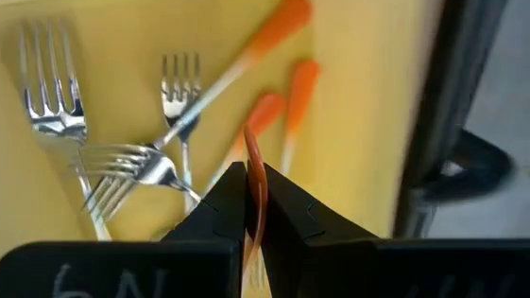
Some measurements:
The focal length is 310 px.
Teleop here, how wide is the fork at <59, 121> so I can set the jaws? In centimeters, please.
2.8
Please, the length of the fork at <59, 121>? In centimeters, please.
6.3
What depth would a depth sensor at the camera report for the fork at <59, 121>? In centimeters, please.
15.4
